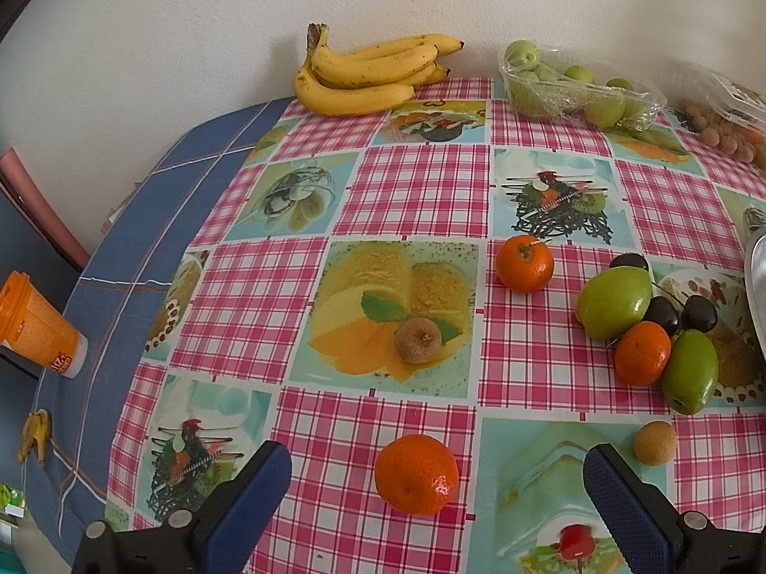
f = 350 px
Working up from the photo's lower edge, would the kiwi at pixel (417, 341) be met sooner than the tangerine at pixel (417, 476)?
=> no
Turn the image a quarter turn counterclockwise. Which of the tangerine at pixel (417, 476) or the kiwi would then be further right?
=> the tangerine
